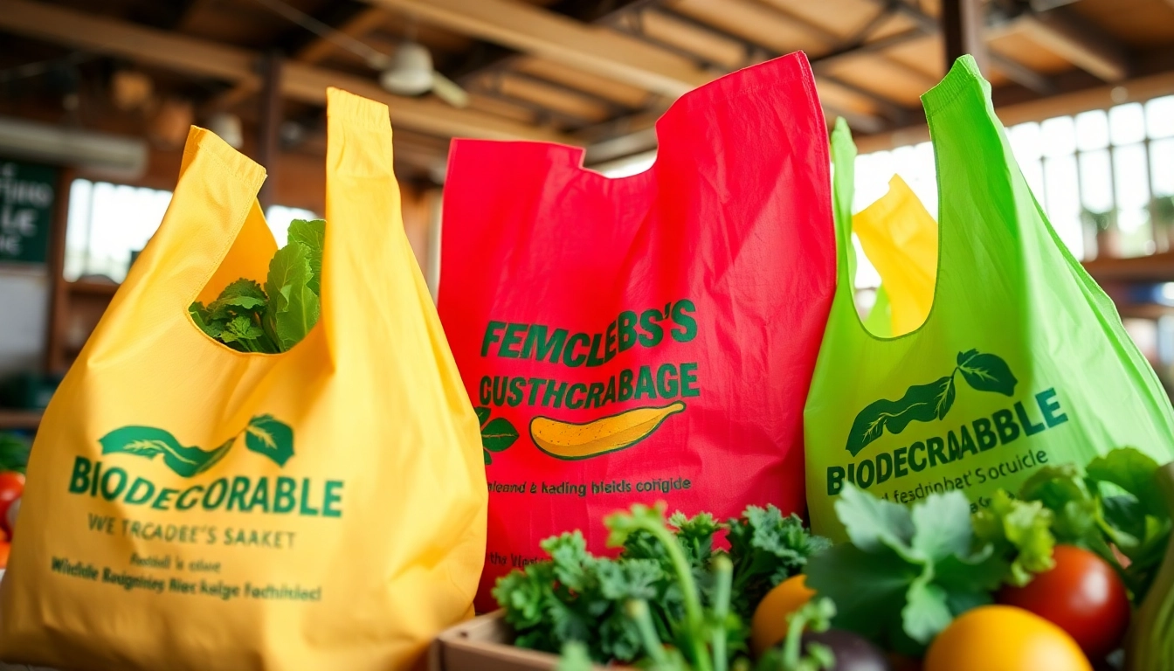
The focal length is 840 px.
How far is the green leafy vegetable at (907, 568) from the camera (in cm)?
47.9
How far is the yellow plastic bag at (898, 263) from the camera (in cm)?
95.1
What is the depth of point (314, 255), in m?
0.775
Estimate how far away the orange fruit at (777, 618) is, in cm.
51.3
